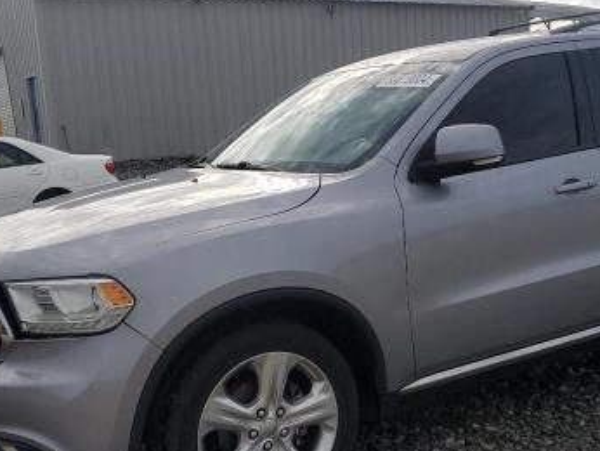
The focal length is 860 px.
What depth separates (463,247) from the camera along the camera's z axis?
3441 mm

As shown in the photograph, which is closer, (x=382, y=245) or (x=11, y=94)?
(x=382, y=245)

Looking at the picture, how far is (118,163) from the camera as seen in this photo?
19.5 m

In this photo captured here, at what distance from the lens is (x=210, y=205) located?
3191 mm

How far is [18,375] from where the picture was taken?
9.20 ft

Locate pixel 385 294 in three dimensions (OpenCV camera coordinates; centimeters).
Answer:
(33, 26, 326)

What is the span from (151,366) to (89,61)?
17.2 m

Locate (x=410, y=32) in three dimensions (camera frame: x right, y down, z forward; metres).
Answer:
(2.91, -5.06, 22.86)

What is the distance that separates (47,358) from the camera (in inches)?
110

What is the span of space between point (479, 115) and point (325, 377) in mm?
1356

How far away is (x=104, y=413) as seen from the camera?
275 cm

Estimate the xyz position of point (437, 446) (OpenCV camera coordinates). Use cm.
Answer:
(62, 100, 379)

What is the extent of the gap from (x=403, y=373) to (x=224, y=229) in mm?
932

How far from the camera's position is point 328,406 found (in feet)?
10.3

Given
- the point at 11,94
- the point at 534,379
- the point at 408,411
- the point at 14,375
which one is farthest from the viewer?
the point at 11,94

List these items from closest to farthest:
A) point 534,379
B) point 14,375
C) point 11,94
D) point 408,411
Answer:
point 14,375
point 408,411
point 534,379
point 11,94

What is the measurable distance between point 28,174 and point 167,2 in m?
9.24

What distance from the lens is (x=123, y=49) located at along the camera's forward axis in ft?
63.5

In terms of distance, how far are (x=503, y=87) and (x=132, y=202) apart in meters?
1.68

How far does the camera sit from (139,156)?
64.6ft

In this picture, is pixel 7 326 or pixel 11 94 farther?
pixel 11 94

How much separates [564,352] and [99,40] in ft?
55.3
